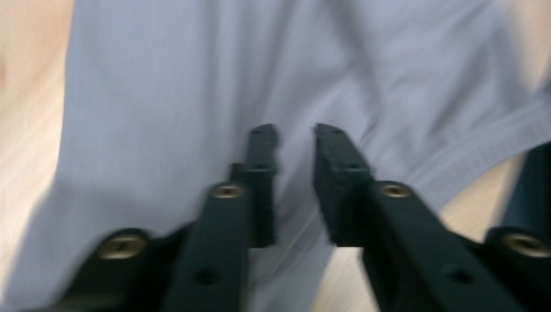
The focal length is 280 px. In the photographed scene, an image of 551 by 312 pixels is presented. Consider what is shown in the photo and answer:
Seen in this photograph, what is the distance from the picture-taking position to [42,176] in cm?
15.7

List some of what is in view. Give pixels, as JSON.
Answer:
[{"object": "grey cloth", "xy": [195, 78]}]

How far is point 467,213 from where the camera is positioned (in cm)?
16.8

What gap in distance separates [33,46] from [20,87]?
0.089 ft

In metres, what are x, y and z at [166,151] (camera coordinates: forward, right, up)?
(0.164, -0.062, 0.002)

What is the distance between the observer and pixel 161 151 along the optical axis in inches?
6.45

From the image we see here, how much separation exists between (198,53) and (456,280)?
16.2cm

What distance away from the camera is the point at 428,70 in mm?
171

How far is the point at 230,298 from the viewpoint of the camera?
0.155 ft

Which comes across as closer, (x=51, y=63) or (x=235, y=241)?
(x=235, y=241)

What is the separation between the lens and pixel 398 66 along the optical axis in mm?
172

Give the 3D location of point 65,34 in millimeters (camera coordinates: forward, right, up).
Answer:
(172, -129, 75)

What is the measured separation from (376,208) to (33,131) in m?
0.189

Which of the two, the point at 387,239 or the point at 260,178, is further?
the point at 260,178

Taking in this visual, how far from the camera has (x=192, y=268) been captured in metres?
0.052

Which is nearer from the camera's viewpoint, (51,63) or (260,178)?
(260,178)

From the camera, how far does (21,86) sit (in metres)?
0.162

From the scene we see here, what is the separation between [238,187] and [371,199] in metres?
0.035
